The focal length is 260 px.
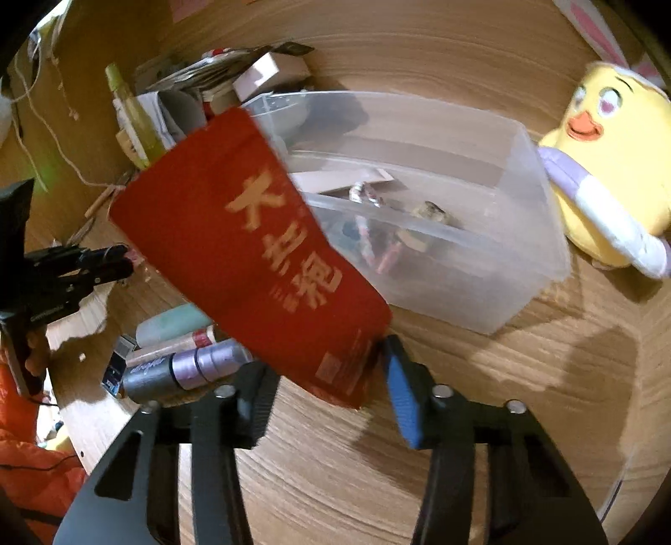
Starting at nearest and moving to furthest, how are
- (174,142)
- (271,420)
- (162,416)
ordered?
(162,416)
(271,420)
(174,142)

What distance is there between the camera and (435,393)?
73mm

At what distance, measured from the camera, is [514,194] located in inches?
5.79

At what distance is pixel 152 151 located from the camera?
29.6 cm

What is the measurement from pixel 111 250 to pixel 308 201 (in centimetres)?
21.7

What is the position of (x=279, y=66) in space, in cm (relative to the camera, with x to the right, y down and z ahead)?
(-5.9, -24.2, 21.7)

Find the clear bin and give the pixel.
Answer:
(482,268)

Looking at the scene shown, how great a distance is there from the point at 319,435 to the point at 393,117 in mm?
244

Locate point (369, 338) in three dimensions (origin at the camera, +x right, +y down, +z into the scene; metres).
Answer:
(0.018, 0.027, 0.116)

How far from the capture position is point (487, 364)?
0.123 m

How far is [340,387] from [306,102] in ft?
0.804

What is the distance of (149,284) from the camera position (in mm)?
194

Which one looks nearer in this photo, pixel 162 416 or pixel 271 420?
pixel 162 416

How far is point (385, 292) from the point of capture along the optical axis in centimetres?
14.4

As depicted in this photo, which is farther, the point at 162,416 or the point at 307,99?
the point at 307,99

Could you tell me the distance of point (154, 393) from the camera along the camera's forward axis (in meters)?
0.115

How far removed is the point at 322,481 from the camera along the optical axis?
10.1 cm

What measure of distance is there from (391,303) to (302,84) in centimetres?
30.5
